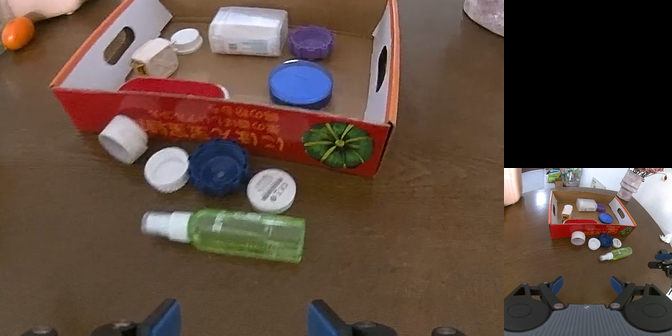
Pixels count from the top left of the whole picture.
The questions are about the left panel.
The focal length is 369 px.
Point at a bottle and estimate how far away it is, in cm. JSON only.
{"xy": [234, 235], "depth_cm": 27.4}
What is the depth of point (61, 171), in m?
0.360
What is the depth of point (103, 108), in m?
0.332
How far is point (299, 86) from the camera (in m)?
0.355
